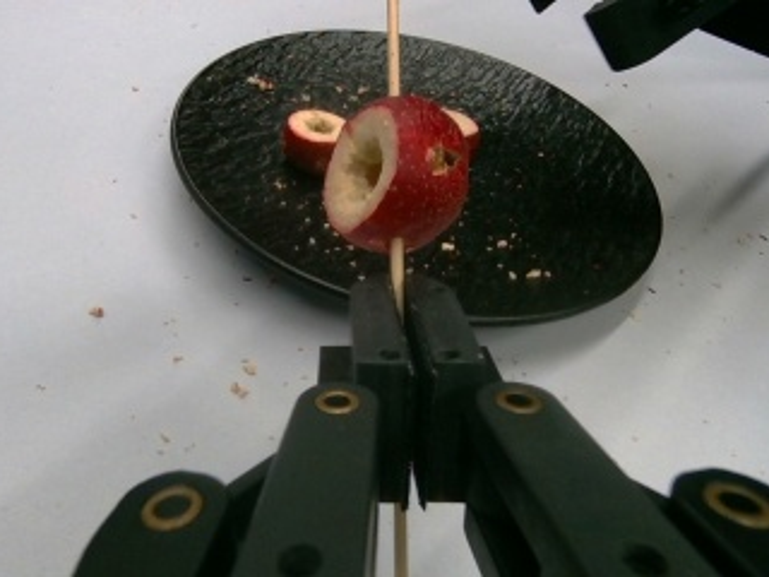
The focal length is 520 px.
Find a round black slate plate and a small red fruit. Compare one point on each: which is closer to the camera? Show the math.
Round black slate plate: pixel (546, 248), depth ≈ 20.2 cm
Small red fruit: pixel (395, 193), depth ≈ 8.3 cm
Depths: 8.3 < 20.2
Closer: small red fruit
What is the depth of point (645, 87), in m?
0.358
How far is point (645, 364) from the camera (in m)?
0.188
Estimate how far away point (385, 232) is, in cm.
9.0
